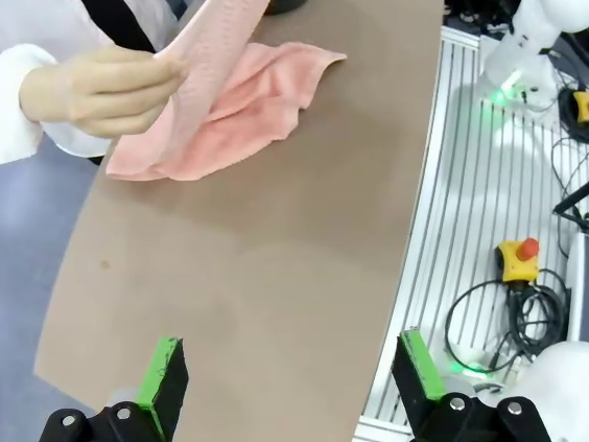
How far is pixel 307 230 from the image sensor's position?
621mm

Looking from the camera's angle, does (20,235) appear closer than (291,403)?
No

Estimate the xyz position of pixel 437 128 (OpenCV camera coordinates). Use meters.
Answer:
(0.331, -0.219, 0.824)

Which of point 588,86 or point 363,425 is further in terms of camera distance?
point 588,86

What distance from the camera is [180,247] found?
24.64 inches

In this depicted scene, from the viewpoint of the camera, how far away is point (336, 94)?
698 millimetres

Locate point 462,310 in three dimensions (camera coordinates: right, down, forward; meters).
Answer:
(0.340, 0.179, 0.701)

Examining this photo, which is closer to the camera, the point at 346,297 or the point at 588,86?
the point at 346,297

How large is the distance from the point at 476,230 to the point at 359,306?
1.161 ft

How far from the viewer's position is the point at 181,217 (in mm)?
641

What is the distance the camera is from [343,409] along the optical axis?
0.533 metres

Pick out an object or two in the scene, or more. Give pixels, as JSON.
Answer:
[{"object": "arm casing", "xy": [579, 391]}]

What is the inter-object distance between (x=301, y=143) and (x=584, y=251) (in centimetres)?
64.7

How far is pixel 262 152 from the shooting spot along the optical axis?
671 millimetres

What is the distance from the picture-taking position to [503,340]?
0.642m

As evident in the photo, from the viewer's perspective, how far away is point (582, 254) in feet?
2.132

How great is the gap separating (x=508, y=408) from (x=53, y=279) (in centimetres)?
190.3

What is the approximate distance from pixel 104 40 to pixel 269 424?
73.4 centimetres
